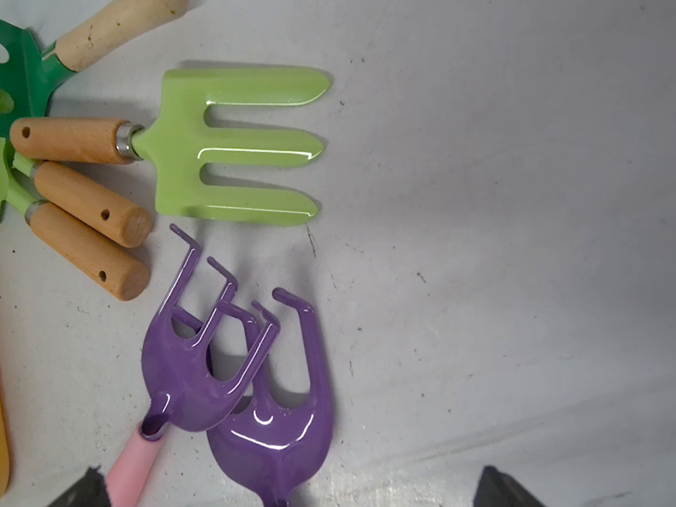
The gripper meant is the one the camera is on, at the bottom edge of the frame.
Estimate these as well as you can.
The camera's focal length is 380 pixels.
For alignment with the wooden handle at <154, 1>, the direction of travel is left.
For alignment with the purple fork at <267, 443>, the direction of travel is left.
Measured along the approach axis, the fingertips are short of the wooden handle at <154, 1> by 6 in.
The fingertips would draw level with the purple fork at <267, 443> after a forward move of 3 in.
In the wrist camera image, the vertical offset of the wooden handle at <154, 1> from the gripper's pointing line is 5 in up.
